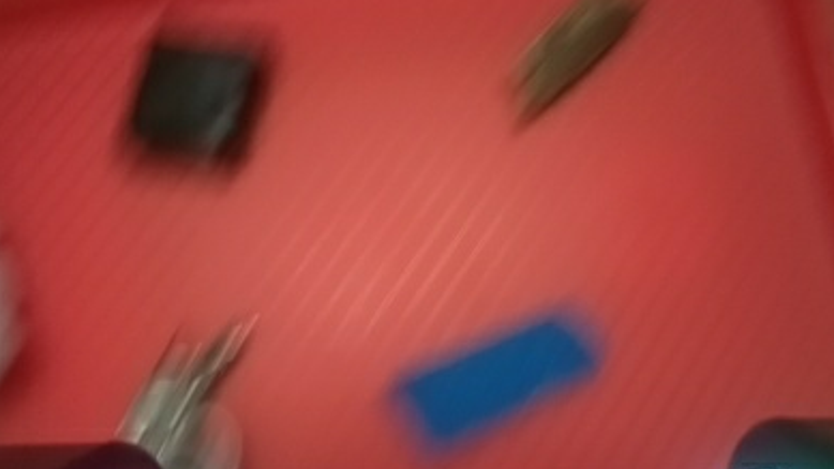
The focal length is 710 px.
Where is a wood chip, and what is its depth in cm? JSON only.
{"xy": [575, 43], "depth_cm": 27.0}
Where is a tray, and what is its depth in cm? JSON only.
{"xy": [682, 247], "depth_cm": 26.6}
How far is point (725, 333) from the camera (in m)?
0.26
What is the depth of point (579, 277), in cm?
26.2
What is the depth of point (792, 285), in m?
0.27
